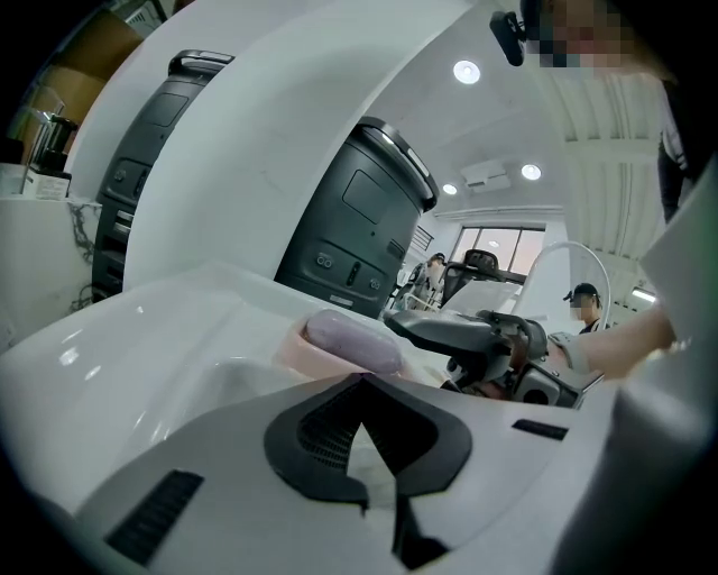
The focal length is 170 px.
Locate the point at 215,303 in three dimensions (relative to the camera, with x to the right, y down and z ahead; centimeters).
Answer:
(-12.4, 1.3, 12.1)

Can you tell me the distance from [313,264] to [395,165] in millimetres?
461

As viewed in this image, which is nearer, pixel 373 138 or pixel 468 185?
pixel 373 138

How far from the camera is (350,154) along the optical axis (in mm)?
446

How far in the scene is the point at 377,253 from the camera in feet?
2.011

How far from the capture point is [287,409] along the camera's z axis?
0.204ft

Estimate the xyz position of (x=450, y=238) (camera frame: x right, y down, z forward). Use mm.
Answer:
(3795, -2084, 6306)

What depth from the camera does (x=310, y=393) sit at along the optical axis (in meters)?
0.078

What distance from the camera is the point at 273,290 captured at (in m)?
0.182

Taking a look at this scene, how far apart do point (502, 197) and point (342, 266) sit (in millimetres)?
6393

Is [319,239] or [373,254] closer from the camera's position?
[319,239]

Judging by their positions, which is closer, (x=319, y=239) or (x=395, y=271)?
(x=319, y=239)

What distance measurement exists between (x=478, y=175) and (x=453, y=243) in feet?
9.202

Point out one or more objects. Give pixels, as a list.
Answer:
- dish [313, 358]

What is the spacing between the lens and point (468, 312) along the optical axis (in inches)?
34.34

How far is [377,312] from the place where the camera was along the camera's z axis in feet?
2.362

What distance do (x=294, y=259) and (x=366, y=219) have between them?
0.882 feet

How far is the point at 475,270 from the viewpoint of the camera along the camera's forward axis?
1140 millimetres
